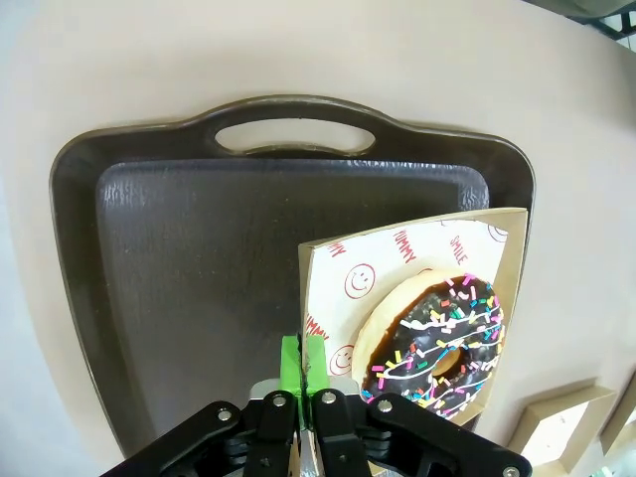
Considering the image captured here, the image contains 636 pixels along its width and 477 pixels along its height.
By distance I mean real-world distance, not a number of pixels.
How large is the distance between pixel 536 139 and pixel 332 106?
157mm

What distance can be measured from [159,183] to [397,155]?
14.2cm

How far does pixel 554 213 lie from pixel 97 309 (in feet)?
1.099

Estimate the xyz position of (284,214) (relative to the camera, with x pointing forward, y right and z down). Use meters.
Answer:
(0.212, -0.016, -0.019)

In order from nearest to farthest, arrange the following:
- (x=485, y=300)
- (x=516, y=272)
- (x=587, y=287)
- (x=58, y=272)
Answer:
(x=485, y=300) → (x=516, y=272) → (x=58, y=272) → (x=587, y=287)

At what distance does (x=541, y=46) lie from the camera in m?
0.193

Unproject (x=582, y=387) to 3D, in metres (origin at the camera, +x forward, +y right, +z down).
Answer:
(0.296, 0.300, 0.156)

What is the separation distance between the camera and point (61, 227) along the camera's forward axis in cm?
17.9

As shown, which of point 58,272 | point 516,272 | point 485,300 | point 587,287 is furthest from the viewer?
point 587,287

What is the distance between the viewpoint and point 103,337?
21.7cm

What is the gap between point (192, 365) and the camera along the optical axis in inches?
9.32

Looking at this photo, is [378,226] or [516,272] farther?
[378,226]

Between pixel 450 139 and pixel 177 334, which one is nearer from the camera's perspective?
pixel 450 139

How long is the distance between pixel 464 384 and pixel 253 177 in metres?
0.164

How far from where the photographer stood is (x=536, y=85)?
20.2cm

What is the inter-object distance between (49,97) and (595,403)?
0.579m

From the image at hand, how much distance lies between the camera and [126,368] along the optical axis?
0.234 m

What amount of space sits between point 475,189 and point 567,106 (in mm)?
109

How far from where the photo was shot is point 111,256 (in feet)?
0.686

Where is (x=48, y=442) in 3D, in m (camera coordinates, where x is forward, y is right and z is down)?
(0.261, -0.274, 0.205)

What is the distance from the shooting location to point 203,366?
0.238 metres

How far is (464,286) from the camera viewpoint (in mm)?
157

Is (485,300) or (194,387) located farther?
(194,387)
